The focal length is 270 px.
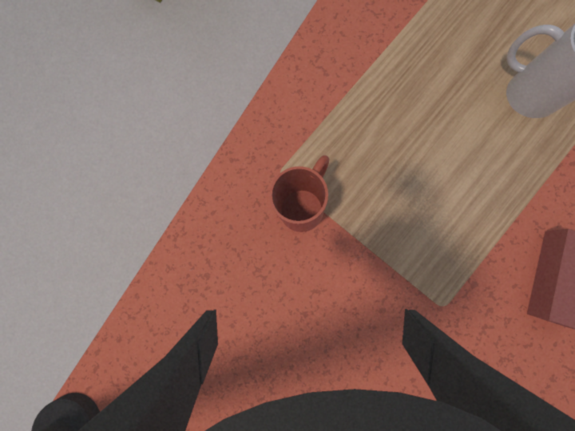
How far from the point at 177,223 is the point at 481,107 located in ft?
1.637

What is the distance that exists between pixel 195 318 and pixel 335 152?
0.327 m

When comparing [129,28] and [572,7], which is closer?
[572,7]

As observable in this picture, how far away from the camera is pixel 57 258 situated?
43.82 inches

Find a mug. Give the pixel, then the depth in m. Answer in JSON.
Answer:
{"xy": [300, 195], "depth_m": 0.414}

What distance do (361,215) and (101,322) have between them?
1.136 meters

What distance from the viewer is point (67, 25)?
1277 mm

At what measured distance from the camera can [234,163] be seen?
43.7cm

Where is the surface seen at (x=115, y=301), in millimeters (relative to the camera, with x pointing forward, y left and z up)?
(1068, 671, -335)

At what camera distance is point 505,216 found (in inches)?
15.34

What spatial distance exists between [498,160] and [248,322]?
1.429ft

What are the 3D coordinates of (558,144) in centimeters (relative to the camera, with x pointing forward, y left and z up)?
(39.8, -39.4, 10.3)

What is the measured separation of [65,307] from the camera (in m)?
1.081

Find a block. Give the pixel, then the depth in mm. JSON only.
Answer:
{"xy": [555, 279], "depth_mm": 345}

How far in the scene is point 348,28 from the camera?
45.5cm

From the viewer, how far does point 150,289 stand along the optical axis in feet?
1.372

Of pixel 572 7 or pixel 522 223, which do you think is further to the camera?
pixel 572 7

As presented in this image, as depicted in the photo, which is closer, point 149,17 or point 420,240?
point 420,240

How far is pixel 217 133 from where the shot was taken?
1.137 meters
